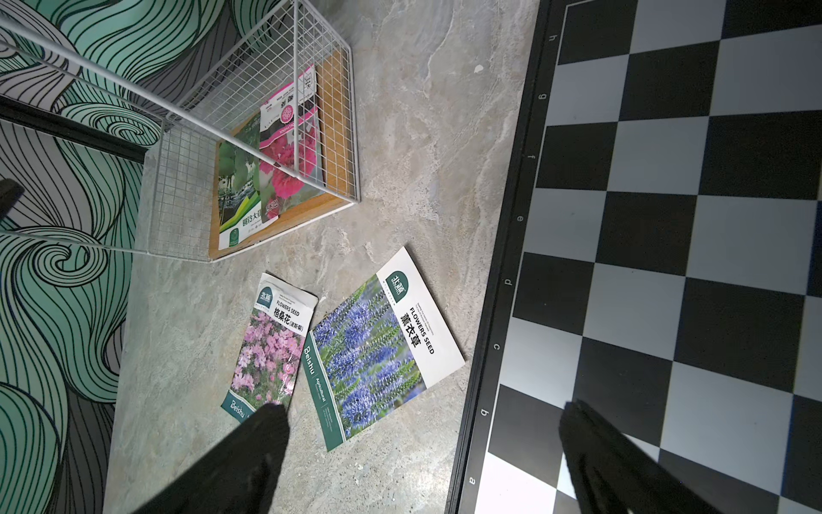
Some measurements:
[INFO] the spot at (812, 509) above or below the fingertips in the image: below
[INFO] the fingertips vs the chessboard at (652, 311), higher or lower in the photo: lower
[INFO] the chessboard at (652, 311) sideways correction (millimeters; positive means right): 122
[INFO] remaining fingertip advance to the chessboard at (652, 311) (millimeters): 62
